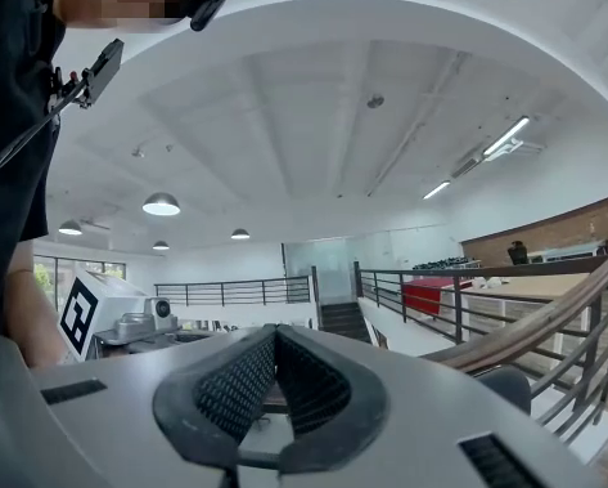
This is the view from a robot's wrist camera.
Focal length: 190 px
Is the point at (179, 125) nearer the camera than the point at (154, 168), or is it the reverse?

the point at (179, 125)

Is the point at (283, 300) nearer the camera than the point at (319, 133), or is it the reverse?

the point at (319, 133)

Is the point at (278, 107) nearer the camera than the point at (244, 140), or is it the reverse?

the point at (278, 107)

What distance is there between the point at (179, 125) and the point at (278, 107) (m)?

1.61 m

The point at (319, 133) from the point at (112, 135), distance (m)?

3.63 m

Measure how far the point at (283, 300) and the point at (154, 168) are from each other. [m]

5.33 m

What's the camera's distance to the point at (112, 135) (m)?

1.96 m

